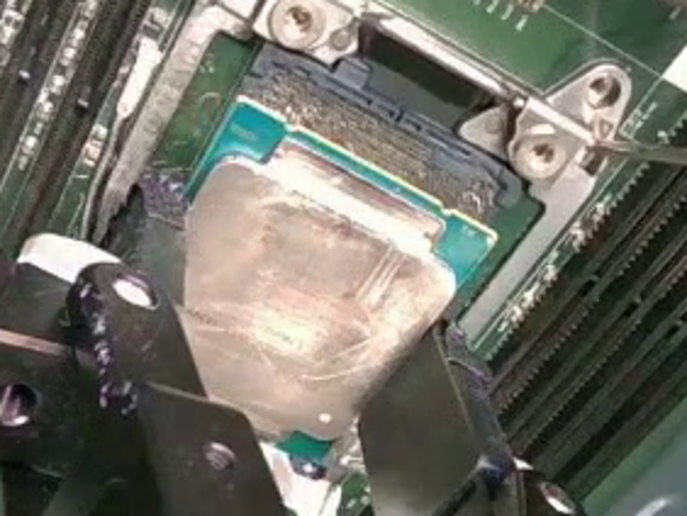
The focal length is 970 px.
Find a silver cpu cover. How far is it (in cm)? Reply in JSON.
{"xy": [317, 278], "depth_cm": 14.4}
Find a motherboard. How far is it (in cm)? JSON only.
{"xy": [349, 13], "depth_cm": 14.7}
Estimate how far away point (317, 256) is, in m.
0.142
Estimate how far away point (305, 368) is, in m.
0.153
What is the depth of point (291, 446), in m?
0.163
